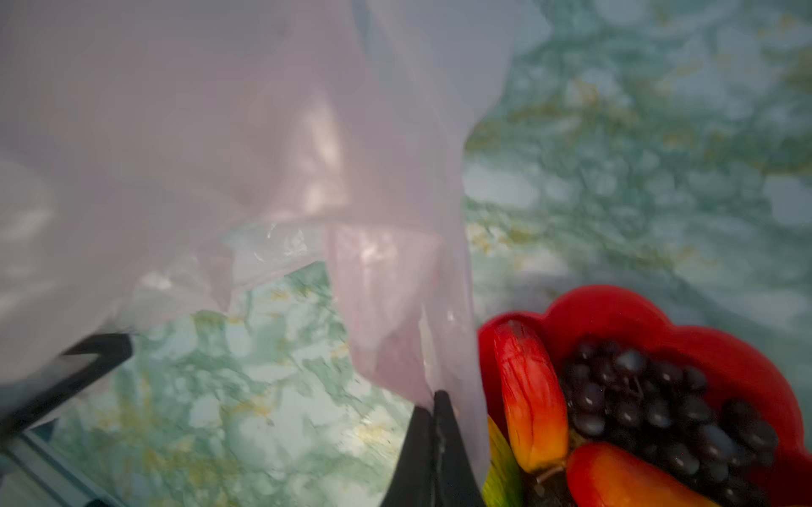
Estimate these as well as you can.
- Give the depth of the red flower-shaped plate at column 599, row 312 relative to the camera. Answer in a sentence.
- Its depth is about 228 millimetres.
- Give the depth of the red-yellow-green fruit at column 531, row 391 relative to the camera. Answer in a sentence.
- Its depth is about 204 millimetres.
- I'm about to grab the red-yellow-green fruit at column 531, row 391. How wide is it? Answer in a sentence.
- It's about 41 millimetres across.
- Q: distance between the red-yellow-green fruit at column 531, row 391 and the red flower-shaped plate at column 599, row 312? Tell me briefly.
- ~83 millimetres
